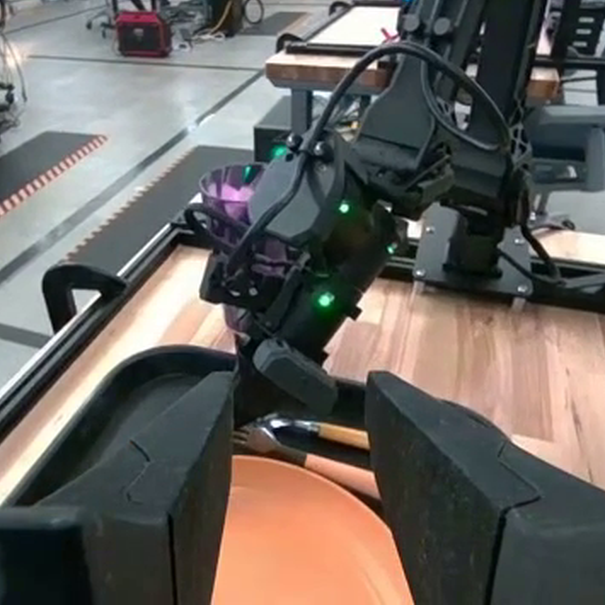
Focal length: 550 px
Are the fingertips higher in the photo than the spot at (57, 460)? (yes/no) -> Yes.
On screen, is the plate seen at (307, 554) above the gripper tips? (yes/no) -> No.
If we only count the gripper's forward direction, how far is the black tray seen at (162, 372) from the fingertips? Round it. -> Roughly 38 centimeters.
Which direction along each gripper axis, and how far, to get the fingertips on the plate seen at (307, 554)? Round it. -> 2 centimeters right, then 23 centimeters down, then 20 centimeters forward.
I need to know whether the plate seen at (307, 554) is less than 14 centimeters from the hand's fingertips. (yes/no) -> No.
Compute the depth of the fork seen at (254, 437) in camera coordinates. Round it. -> Roughly 46 centimeters.
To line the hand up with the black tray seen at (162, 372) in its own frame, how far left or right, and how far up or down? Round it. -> 10 centimeters left, then 19 centimeters down.
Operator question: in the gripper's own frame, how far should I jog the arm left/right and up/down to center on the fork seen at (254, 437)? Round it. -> 1 centimeter left, then 20 centimeters down.
